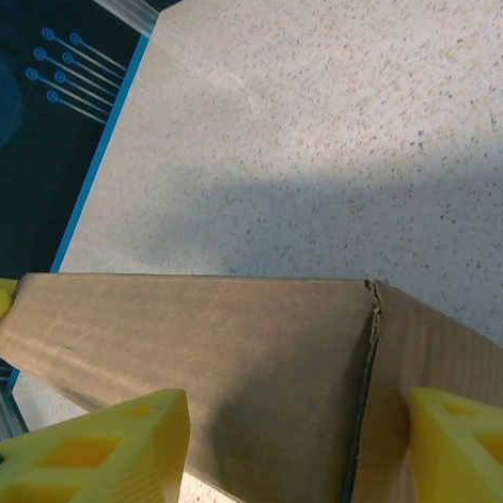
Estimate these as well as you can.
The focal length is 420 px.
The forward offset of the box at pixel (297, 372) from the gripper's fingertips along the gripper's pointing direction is 0.005 m.
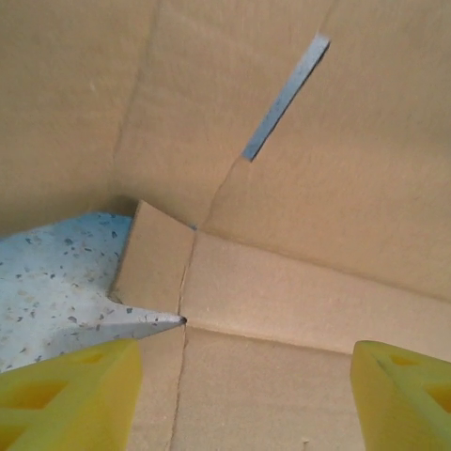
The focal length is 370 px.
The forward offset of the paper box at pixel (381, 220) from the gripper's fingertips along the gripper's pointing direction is 0.120 m.
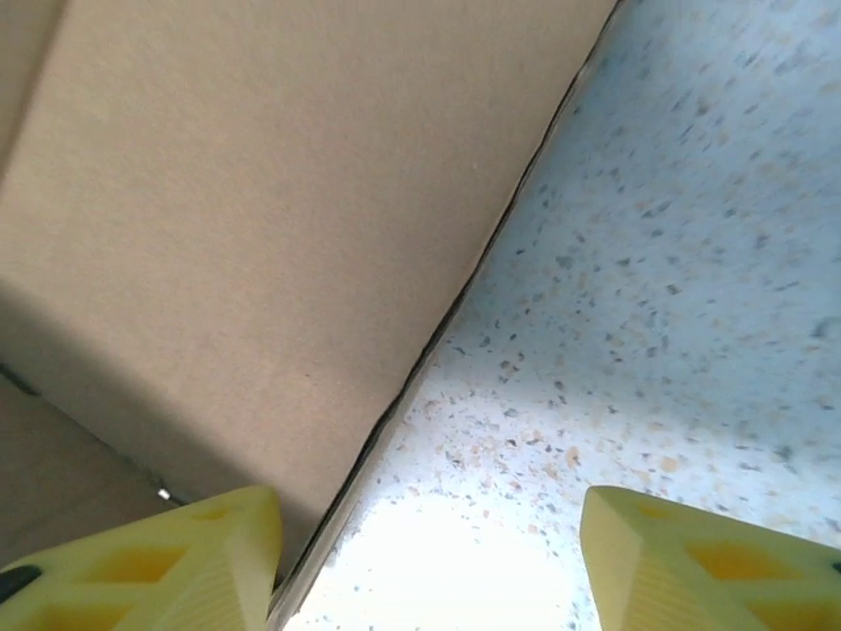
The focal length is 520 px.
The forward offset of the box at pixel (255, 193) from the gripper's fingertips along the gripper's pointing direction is 0.086 m.
